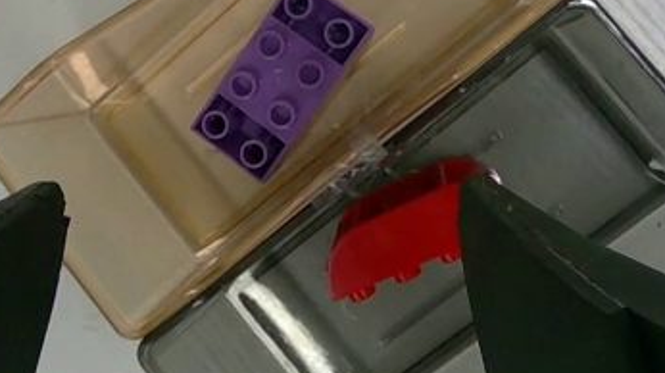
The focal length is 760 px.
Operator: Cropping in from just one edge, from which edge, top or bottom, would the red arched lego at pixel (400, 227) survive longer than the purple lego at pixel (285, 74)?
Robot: Top.
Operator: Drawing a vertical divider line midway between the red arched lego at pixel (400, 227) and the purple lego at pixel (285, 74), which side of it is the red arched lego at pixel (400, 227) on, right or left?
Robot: Right.
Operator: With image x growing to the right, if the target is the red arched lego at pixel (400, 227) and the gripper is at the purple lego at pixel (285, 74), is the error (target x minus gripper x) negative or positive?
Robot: Positive.
